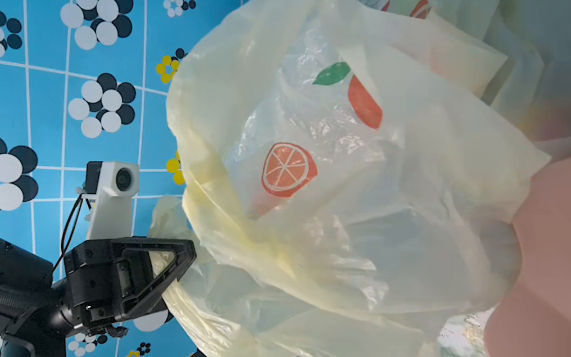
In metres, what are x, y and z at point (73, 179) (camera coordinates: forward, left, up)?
(0.637, 0.390, -0.001)

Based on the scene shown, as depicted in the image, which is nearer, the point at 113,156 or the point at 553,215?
the point at 553,215

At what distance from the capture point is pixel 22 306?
312mm

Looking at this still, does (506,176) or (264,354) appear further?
(264,354)

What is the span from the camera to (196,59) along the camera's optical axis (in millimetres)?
152

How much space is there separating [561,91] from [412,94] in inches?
7.37

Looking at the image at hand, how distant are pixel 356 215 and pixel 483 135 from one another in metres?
0.07

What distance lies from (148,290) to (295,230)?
201 millimetres

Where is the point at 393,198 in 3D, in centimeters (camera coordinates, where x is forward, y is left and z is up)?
(16.8, -4.3, -0.8)

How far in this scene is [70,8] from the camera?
57.5 cm

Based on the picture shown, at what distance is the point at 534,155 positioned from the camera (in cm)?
20.9

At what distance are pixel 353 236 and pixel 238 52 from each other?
8.7 centimetres

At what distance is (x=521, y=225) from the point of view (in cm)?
25.7

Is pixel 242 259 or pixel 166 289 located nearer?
pixel 242 259

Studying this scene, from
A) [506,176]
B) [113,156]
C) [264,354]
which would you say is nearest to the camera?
[506,176]

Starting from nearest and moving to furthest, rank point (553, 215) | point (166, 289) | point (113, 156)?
point (553, 215) < point (166, 289) < point (113, 156)

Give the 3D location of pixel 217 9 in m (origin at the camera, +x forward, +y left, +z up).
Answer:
(0.711, 0.133, 0.299)

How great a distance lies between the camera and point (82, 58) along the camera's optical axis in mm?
602

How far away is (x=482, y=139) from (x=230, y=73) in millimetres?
116

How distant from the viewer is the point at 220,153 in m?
0.15

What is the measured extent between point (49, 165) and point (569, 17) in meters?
0.69

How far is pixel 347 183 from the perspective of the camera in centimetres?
16.4

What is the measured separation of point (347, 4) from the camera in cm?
16.9
